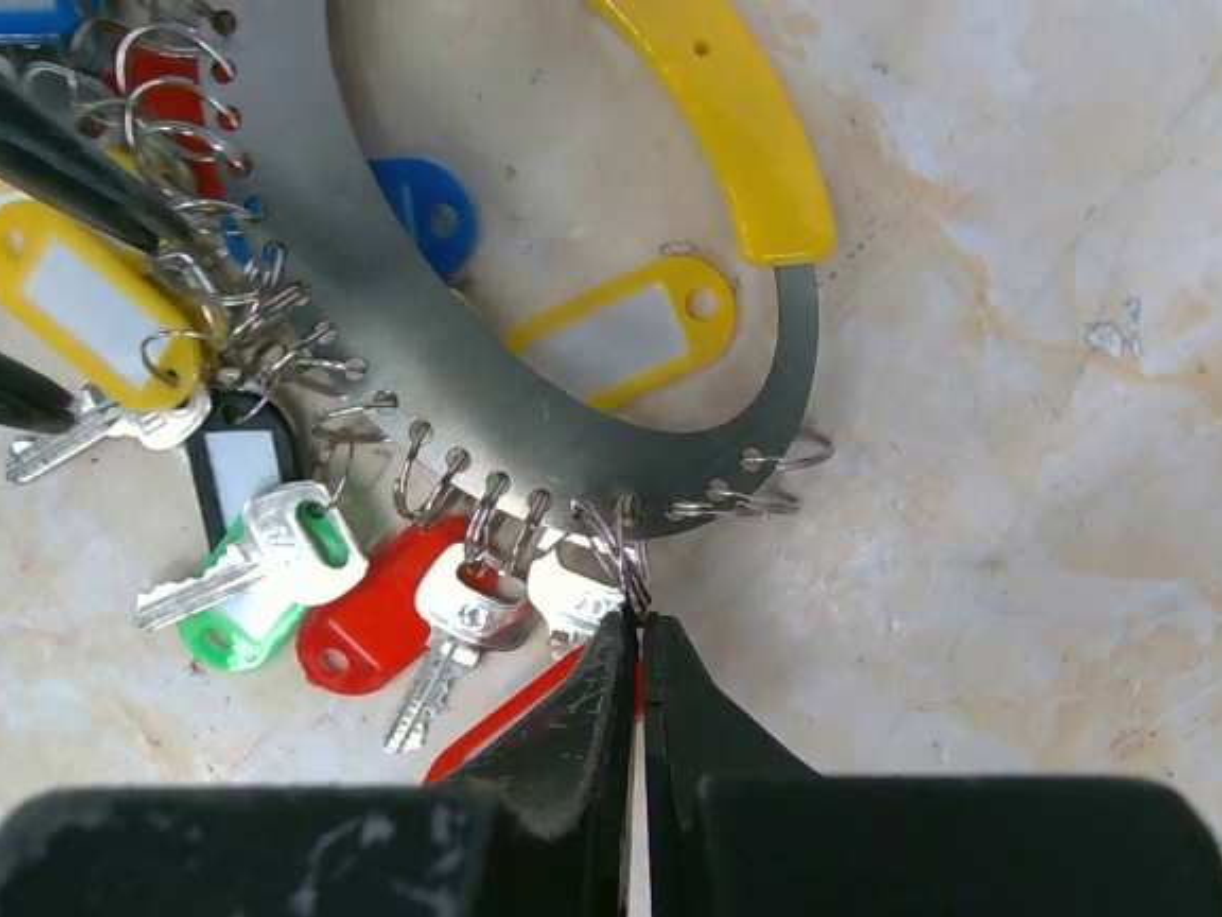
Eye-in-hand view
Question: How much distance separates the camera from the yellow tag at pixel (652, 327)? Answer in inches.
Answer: Approximately 6.4 in.

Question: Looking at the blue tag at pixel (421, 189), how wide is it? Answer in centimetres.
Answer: 1.3 cm wide.

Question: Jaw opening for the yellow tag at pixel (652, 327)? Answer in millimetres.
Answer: That'd be about 22 mm.

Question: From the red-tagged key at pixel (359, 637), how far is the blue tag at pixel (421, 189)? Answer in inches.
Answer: Approximately 3.5 in.

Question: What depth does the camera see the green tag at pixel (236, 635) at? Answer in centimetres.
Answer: Around 17.3 cm.

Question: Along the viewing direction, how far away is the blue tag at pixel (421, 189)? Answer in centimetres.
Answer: I'd say 15.5 cm.

